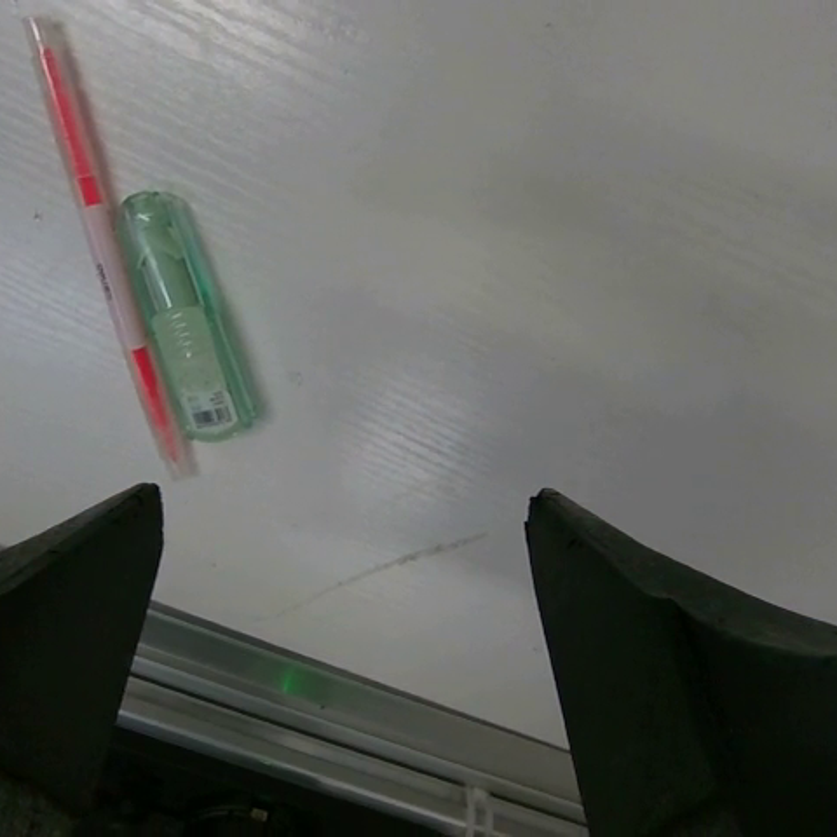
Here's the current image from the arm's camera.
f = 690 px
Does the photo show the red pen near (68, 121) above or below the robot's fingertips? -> above
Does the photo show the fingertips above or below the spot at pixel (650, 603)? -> above
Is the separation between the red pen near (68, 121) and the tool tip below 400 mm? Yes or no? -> yes
